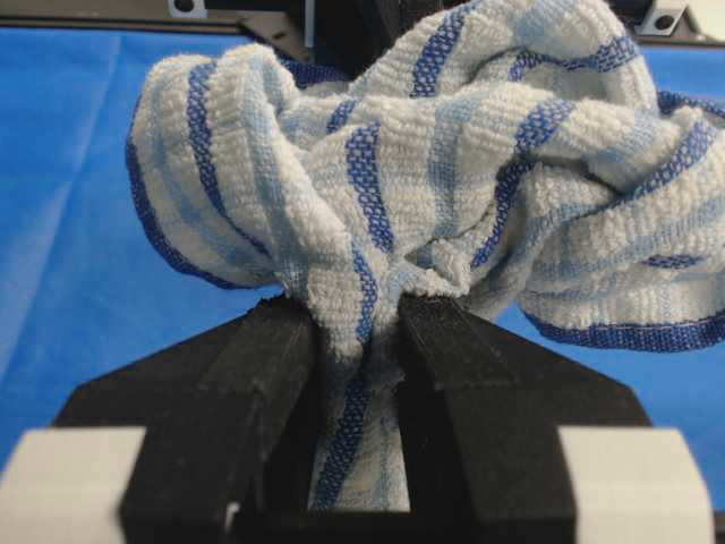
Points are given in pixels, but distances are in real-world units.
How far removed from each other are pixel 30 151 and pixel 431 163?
0.456 metres

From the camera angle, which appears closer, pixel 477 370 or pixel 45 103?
pixel 477 370

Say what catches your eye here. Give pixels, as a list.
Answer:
- towel (453, 193)

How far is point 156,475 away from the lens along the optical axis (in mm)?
74

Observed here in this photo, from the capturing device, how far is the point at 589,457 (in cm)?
7.4

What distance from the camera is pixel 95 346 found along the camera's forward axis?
0.416 meters

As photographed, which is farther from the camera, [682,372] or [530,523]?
[682,372]

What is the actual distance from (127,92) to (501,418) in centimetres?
51.8

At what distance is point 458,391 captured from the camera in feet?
0.283

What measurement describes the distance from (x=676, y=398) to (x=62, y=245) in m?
0.377

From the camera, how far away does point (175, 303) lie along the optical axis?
1.422 ft

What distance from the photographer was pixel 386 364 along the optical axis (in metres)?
0.125

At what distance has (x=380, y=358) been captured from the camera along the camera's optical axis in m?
0.124

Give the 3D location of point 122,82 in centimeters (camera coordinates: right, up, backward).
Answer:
(-17.2, 14.1, -54.8)

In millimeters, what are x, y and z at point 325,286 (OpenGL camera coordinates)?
(-4, -3, -117)

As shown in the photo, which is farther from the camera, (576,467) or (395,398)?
(395,398)

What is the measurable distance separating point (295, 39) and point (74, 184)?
0.196 m

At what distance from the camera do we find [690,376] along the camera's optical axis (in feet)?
1.354
